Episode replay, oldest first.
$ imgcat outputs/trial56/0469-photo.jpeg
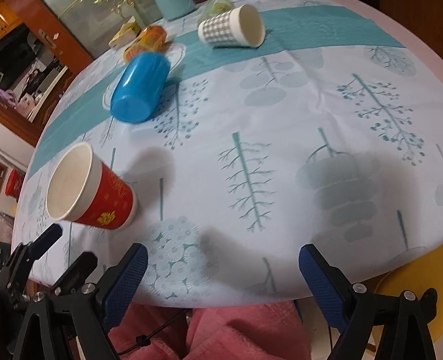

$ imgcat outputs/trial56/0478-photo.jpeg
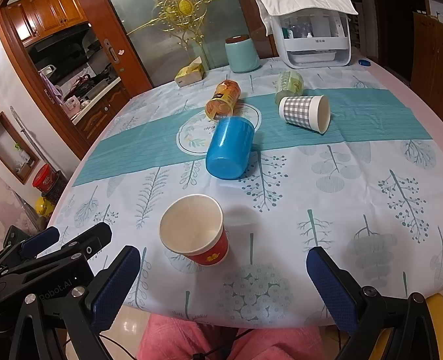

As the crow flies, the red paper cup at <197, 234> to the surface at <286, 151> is 21.9 centimetres.
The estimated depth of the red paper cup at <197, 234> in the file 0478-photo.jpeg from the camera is 25.3 centimetres.
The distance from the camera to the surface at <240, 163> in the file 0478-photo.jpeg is 31.1 centimetres.
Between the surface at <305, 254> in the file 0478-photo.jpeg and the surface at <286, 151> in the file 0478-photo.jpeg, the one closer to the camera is the surface at <305, 254> in the file 0478-photo.jpeg.
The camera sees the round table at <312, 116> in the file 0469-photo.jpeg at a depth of 17.8 centimetres.
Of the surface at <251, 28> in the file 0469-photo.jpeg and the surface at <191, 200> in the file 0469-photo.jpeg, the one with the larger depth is the surface at <251, 28> in the file 0469-photo.jpeg.
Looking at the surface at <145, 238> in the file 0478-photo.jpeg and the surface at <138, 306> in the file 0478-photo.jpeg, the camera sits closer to the surface at <138, 306> in the file 0478-photo.jpeg.
